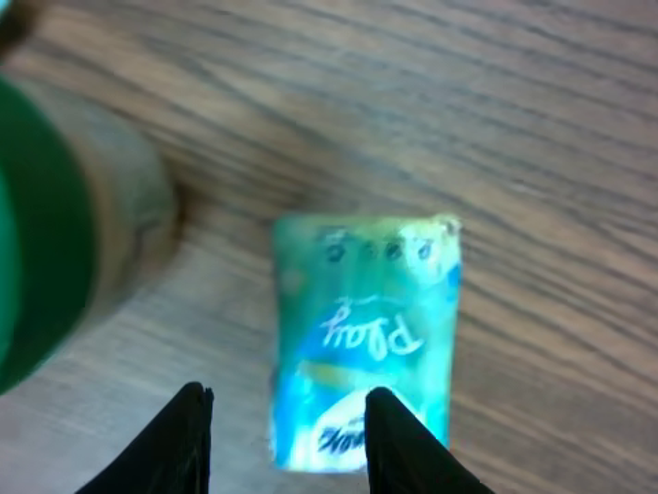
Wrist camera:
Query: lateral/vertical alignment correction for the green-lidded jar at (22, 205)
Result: 4.0 centimetres left, 5.0 centimetres up
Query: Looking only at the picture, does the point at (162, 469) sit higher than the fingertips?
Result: no
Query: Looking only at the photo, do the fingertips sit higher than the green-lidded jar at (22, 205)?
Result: no
